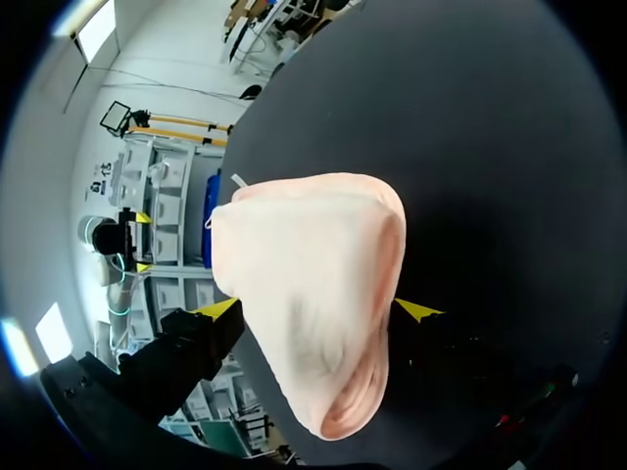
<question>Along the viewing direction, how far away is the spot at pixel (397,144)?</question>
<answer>Looks like 0.114 meters.</answer>
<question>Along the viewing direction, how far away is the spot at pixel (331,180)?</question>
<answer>Looks like 0.153 meters.</answer>
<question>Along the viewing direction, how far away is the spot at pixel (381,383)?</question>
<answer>Looks like 0.100 meters.</answer>
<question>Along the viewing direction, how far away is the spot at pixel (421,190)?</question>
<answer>Looks like 0.101 meters.</answer>
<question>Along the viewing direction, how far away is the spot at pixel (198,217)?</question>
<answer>Looks like 2.174 meters.</answer>
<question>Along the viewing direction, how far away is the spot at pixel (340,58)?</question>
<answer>Looks like 0.162 meters.</answer>
